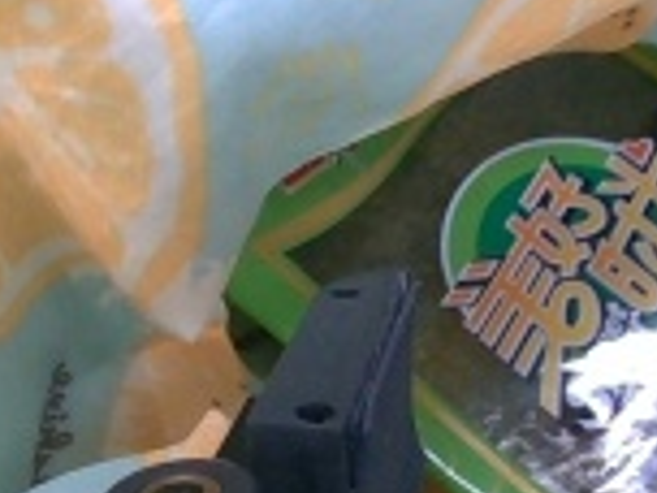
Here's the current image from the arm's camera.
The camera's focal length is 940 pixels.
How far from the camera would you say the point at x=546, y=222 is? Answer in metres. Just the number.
0.166
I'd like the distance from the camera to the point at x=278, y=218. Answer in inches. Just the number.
6.4
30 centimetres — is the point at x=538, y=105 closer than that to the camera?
yes
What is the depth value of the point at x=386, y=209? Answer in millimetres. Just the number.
167
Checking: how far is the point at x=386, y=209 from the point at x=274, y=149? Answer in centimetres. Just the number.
3.8
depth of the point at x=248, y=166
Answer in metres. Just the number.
0.135
